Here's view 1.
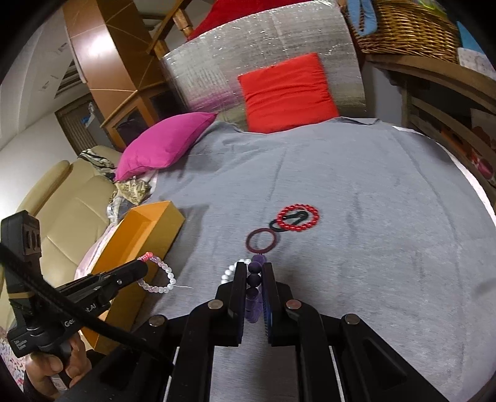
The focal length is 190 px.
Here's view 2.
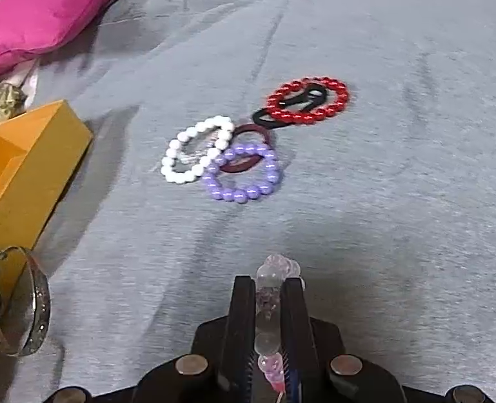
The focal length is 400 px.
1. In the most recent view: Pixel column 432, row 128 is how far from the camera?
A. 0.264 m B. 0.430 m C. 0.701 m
A.
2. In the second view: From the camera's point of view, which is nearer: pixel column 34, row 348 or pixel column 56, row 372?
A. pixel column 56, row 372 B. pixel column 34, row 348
B.
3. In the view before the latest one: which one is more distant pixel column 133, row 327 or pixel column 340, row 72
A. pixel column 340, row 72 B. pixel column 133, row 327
A.
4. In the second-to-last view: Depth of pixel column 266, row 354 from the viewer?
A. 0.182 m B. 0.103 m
A.
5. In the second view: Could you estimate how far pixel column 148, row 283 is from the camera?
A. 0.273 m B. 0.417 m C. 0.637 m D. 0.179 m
A.
